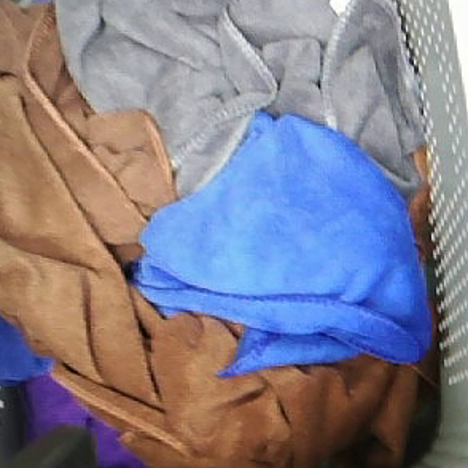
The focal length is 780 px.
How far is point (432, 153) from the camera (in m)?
0.423
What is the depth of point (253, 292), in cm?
40.8
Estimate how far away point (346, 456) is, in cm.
42.6
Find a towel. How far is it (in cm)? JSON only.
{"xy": [233, 23], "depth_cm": 44.4}
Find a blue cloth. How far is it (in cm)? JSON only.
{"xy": [293, 249], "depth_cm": 41.0}
